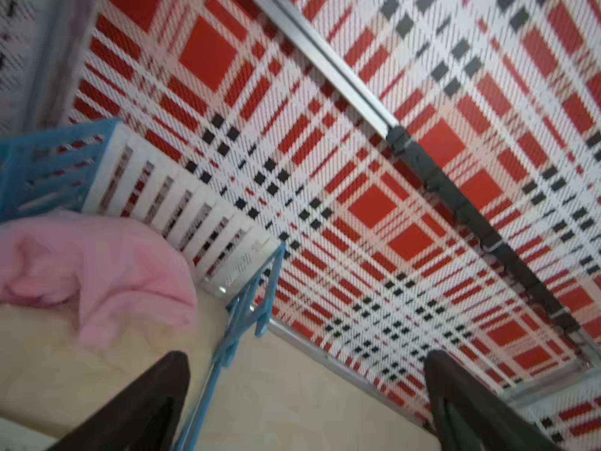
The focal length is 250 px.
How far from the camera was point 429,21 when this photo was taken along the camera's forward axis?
1.093 feet

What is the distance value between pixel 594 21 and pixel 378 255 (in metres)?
0.431

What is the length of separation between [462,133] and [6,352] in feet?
1.897

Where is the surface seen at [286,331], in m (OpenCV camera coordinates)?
(-0.033, 0.231, 0.593)

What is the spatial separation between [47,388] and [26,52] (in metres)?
0.386

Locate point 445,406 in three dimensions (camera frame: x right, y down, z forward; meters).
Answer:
(0.047, 0.055, 0.082)

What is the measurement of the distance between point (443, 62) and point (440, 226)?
0.863 feet

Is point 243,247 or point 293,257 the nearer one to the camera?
point 243,247

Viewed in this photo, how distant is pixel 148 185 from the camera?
0.354 metres

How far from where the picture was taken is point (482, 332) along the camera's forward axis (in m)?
0.607

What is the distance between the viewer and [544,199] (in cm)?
44.0

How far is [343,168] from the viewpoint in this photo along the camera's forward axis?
17.28 inches

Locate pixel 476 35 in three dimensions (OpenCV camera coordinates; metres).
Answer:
(0.239, -0.243, 0.337)

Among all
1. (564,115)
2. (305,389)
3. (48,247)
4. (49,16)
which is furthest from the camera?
(305,389)

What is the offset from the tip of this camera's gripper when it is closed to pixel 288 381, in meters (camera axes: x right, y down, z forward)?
(-0.025, 0.241, 0.409)

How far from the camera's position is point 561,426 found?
1.968ft

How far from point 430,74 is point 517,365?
2.384 feet

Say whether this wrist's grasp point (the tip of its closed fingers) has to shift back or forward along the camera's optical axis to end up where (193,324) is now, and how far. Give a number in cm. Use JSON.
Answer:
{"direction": "forward", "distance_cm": 20.0}

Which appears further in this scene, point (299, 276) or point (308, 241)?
point (299, 276)

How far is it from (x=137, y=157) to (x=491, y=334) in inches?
31.65

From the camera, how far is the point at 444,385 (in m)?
0.083

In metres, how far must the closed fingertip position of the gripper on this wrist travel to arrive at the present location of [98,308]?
0.236

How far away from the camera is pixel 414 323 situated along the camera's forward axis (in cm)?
61.3

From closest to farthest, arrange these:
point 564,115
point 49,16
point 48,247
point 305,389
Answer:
point 48,247 < point 49,16 < point 564,115 < point 305,389

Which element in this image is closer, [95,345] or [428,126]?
[95,345]

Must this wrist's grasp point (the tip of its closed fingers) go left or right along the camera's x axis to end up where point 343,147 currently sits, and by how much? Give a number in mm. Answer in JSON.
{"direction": "right", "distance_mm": 70}

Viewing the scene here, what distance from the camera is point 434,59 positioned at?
353mm
